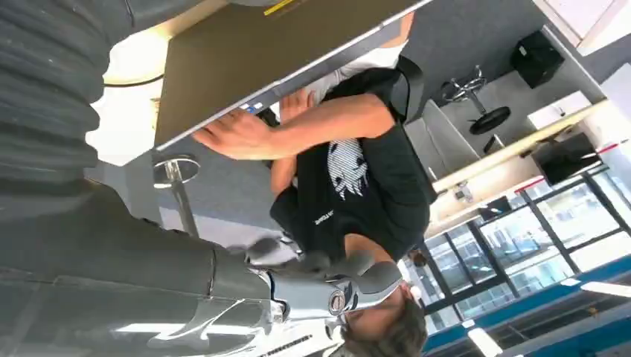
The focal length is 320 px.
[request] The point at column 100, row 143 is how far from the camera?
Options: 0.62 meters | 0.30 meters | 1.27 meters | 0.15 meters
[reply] 0.62 meters
